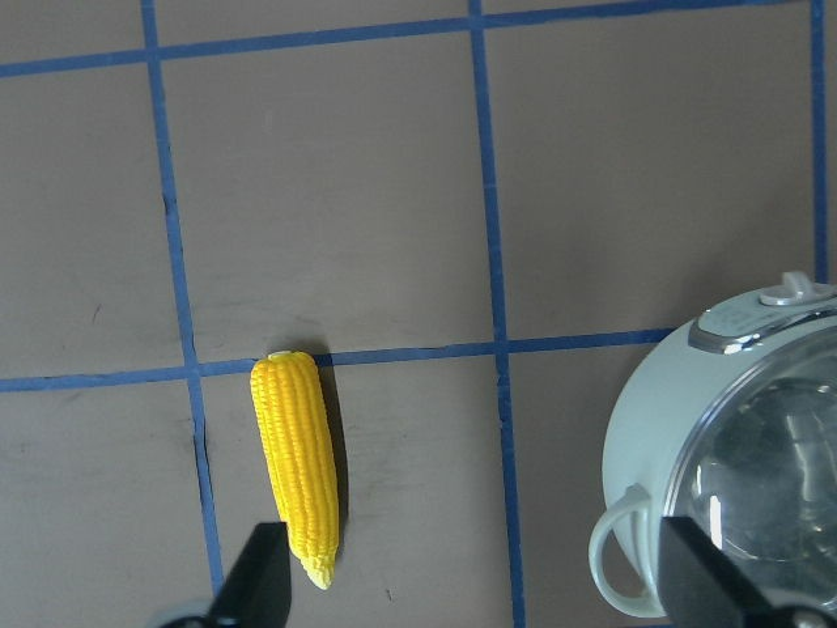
In which direction and by how much should the end effector translate sideways to align with the lid at (753, 478), in cm? right by 21.2
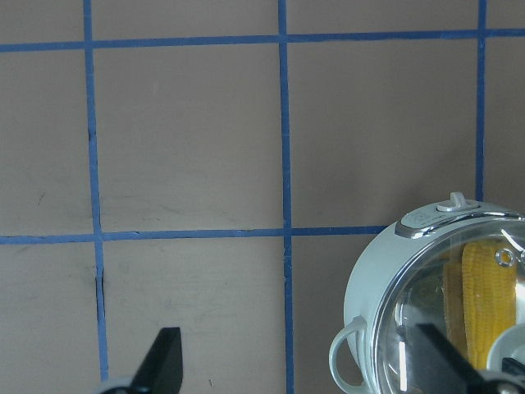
In which direction and by how much should the end effector translate sideways to align with the lid at (462, 285), in cm? right by 20.1
